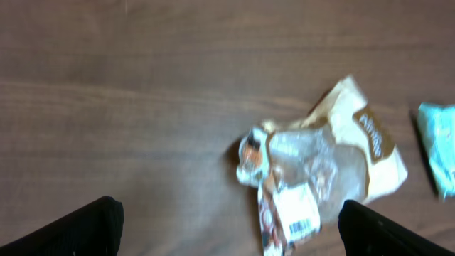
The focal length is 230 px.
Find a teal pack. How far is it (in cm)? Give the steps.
Location: (436, 116)
Endpoints: (436, 105), (436, 183)
Apparent span = 183 - 105 = 78 px
Actual span ~ 10.6 cm
Distance from the camera = focal length * actual span / apparent span = 230 * 10.6 / 78 = 31.3 cm
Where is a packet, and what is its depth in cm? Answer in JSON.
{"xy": [320, 161], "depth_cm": 24.8}
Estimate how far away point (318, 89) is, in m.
0.311
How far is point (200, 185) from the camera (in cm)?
24.6
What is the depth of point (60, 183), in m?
0.218
